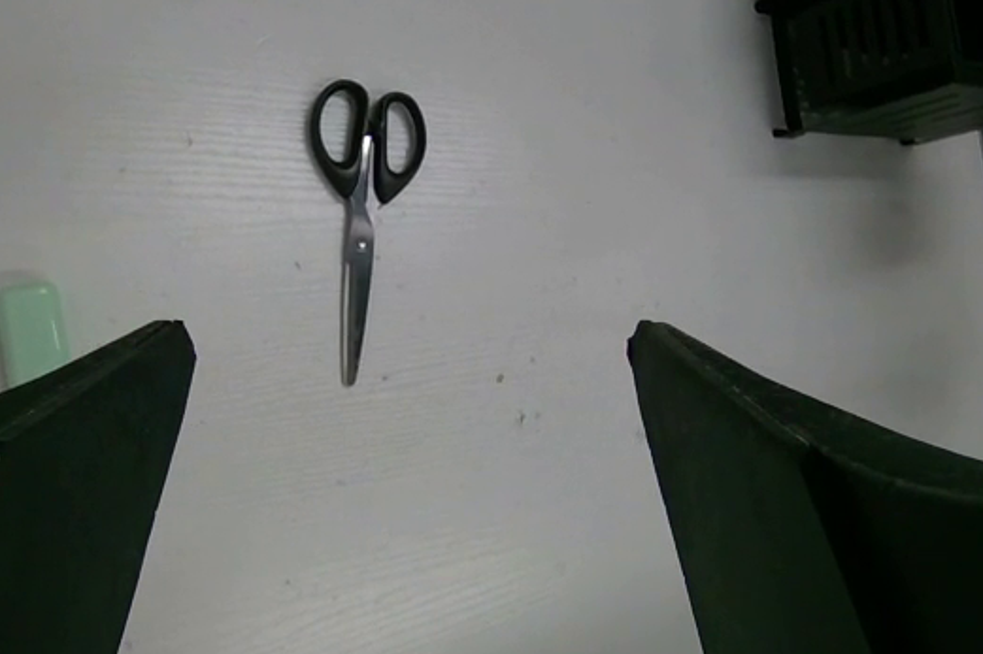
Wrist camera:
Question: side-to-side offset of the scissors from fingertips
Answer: left: 32 mm

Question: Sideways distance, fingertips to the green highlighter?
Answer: left: 166 mm

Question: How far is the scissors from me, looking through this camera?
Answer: approximately 388 mm

